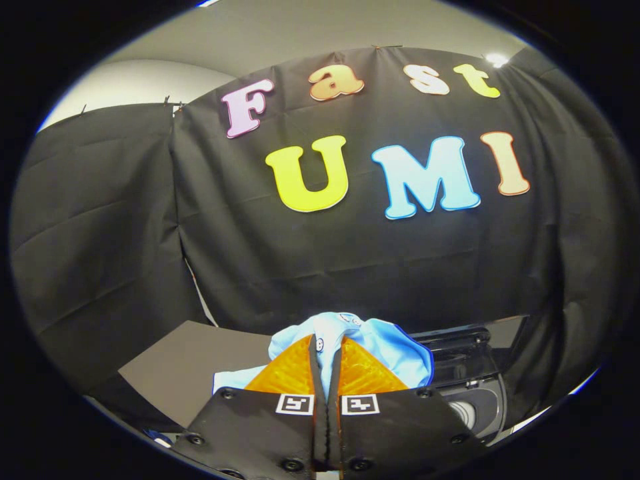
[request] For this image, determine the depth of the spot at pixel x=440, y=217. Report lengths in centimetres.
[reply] Looking through the camera, the spot at pixel x=440, y=217 is about 70.6 centimetres away.
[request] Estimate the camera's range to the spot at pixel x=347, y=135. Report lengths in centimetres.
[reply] In this image, the depth of the spot at pixel x=347, y=135 is roughly 74.8 centimetres.
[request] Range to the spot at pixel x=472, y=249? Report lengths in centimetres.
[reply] The distance between the lens and the spot at pixel x=472, y=249 is 68.8 centimetres.
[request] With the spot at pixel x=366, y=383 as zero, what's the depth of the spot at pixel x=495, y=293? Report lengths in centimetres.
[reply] The spot at pixel x=495, y=293 is farther from the camera than the spot at pixel x=366, y=383 by 61.1 centimetres.
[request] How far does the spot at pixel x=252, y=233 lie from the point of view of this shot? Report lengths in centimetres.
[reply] The camera depth at the spot at pixel x=252, y=233 is 88.7 centimetres.
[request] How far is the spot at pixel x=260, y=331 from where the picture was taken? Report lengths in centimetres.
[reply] Along the camera's viewing axis, the spot at pixel x=260, y=331 is 96.9 centimetres out.
